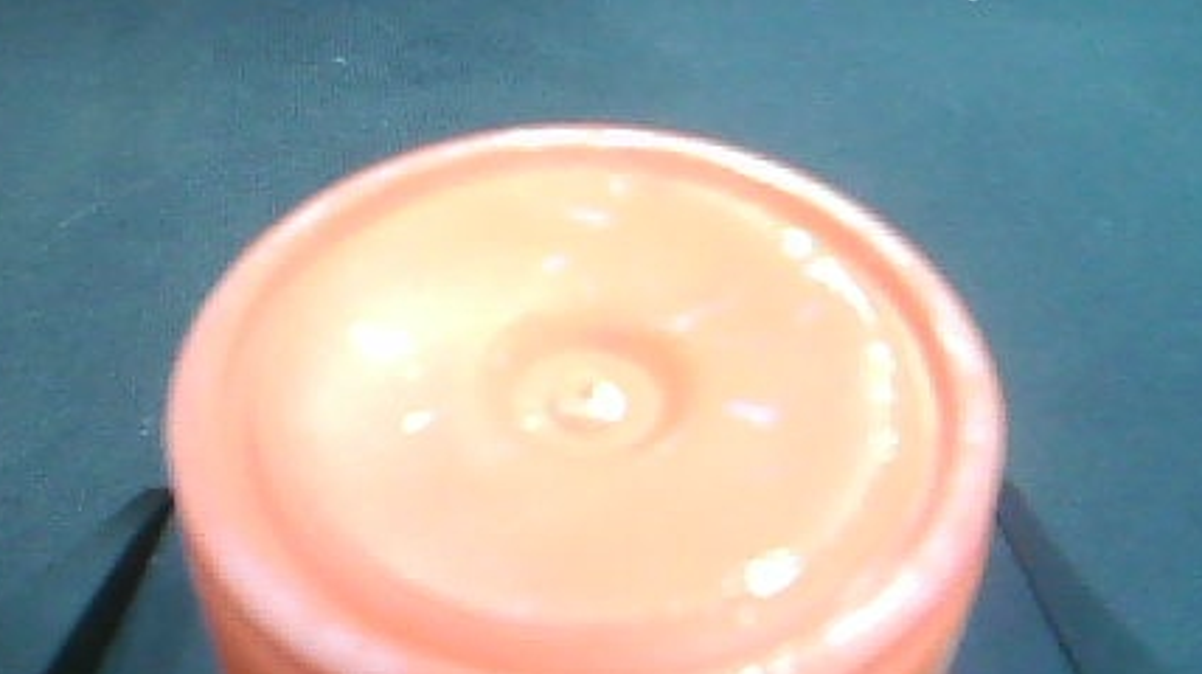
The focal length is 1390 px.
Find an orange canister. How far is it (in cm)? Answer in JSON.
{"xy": [591, 439], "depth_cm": 8.5}
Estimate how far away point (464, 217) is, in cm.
10.0
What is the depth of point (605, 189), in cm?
10.2
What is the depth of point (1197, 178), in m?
0.74
